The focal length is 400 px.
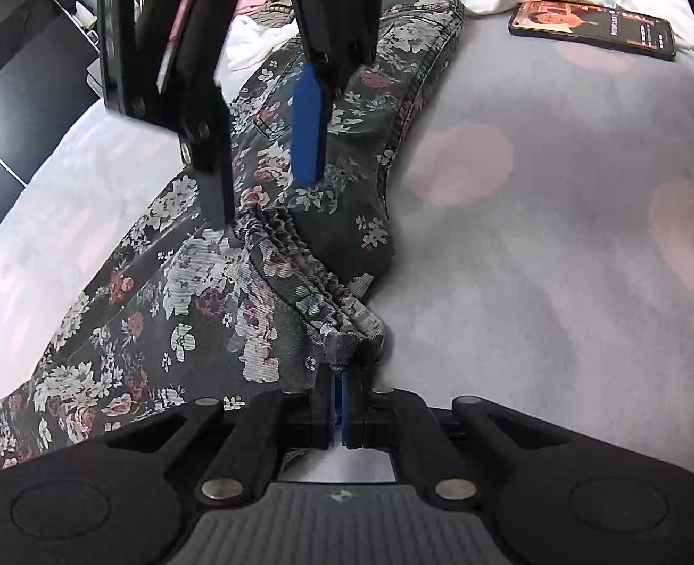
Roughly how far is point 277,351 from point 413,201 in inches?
4.42

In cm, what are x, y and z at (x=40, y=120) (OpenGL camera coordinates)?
(-180.9, 94.8, -165.8)

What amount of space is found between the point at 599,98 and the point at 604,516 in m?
0.256

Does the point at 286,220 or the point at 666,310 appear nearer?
the point at 666,310

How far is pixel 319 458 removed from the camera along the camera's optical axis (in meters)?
0.164

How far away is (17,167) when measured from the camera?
1621 mm

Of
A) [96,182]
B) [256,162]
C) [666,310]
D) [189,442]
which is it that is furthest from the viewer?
[96,182]

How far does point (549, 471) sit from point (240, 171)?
28.7 cm

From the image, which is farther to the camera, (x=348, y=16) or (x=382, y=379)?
(x=382, y=379)

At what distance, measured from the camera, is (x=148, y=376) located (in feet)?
0.687

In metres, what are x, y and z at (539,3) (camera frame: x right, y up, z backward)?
(0.185, 0.262, -0.271)

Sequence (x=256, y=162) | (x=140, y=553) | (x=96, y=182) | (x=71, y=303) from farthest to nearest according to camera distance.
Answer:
(x=96, y=182), (x=71, y=303), (x=256, y=162), (x=140, y=553)

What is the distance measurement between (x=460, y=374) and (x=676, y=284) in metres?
0.110

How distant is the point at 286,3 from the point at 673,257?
1.908ft

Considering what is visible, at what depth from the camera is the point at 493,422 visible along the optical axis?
0.084 metres

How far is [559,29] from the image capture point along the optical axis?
0.792 feet

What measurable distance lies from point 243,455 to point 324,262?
0.131m

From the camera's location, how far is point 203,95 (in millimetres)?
106

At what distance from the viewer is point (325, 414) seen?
0.099m

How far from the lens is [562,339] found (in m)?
0.146

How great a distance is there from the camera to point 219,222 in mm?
151

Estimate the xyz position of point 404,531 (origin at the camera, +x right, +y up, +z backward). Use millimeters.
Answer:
(9, -37, -50)

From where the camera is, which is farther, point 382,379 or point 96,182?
point 96,182
